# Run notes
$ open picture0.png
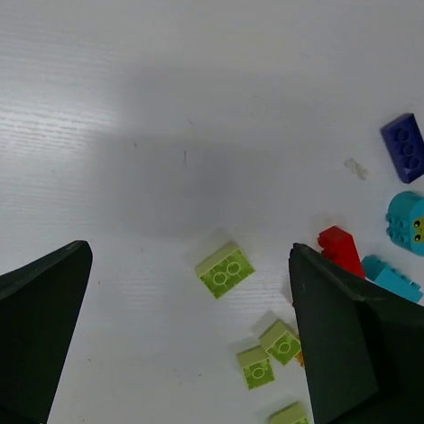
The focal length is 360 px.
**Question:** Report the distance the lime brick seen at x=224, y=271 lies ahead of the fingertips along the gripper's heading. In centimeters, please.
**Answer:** ~8.6 cm.

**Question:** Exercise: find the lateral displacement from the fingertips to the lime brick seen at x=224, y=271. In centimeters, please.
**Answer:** 3.0 cm right.

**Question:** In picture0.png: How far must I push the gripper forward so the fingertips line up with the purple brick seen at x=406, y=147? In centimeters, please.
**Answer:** ~19.2 cm.

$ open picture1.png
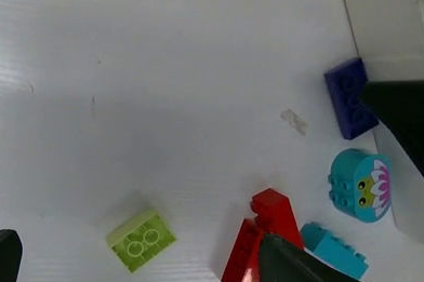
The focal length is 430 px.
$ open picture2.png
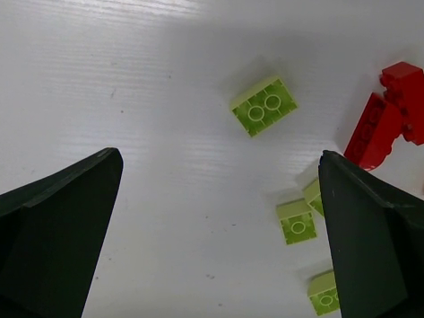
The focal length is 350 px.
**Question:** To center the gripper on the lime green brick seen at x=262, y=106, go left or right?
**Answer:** Right.

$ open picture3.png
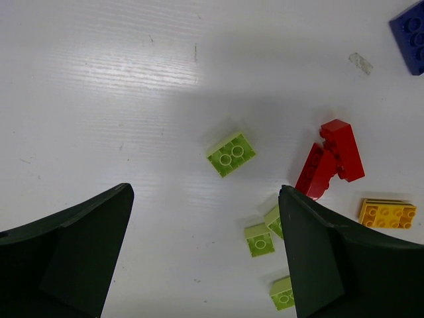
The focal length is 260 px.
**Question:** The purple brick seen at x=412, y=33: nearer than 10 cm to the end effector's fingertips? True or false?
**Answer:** False.

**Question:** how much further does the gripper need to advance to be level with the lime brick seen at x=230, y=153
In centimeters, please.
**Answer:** ~10.4 cm.

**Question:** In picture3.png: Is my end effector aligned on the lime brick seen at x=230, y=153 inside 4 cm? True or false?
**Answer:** False.

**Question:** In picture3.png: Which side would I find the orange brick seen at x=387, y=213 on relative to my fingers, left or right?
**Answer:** Right.

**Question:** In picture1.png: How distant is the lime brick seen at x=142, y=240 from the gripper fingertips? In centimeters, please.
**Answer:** ~19.1 cm.

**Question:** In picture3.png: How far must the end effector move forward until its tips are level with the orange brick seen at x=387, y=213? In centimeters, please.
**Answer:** ~6.8 cm.

